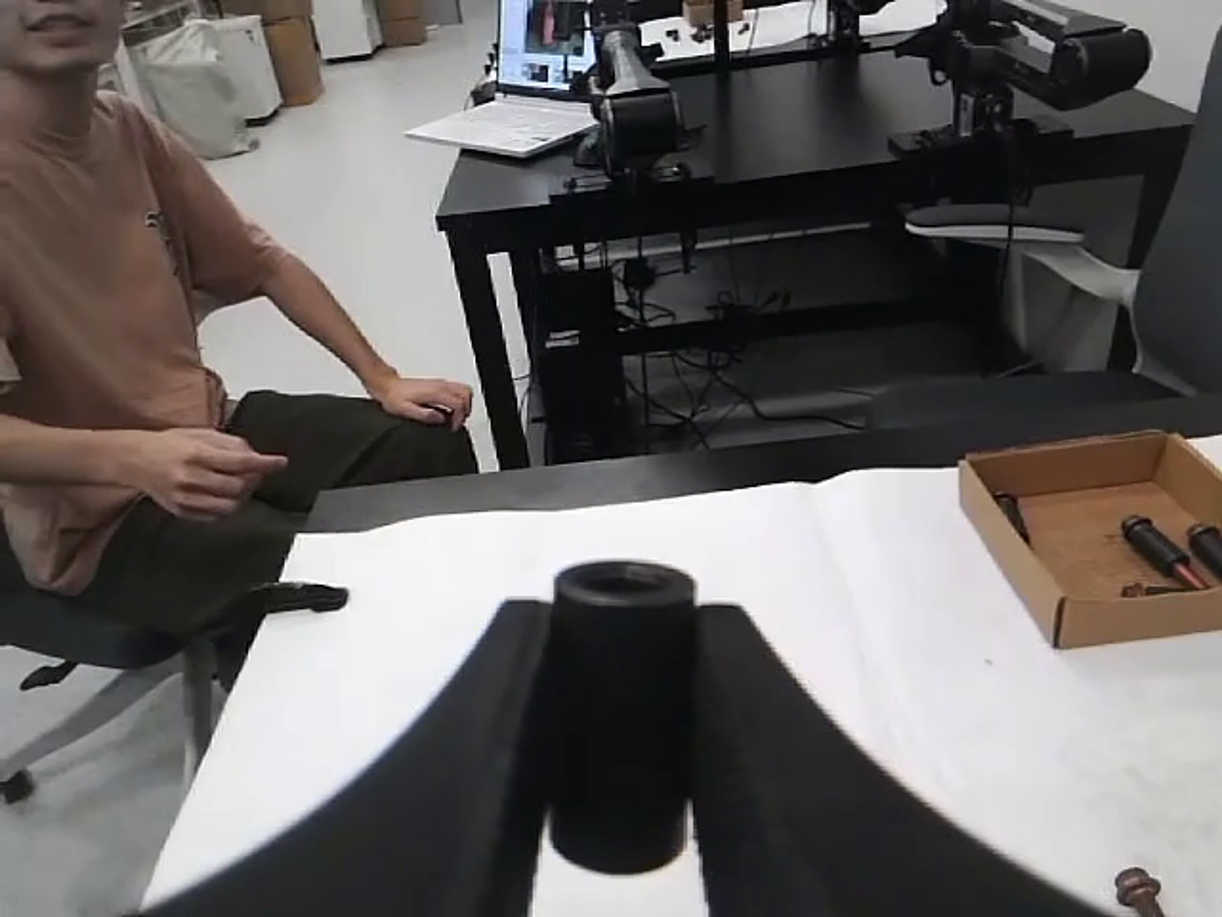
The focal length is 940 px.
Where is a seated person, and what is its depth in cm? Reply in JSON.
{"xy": [115, 325], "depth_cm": 116.2}
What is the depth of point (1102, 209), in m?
1.491
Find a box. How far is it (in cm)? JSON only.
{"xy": [1032, 575], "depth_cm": 58.7}
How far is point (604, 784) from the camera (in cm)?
10.7
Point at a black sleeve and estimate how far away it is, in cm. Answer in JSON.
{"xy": [621, 717], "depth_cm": 10.6}
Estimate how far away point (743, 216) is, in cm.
145.7
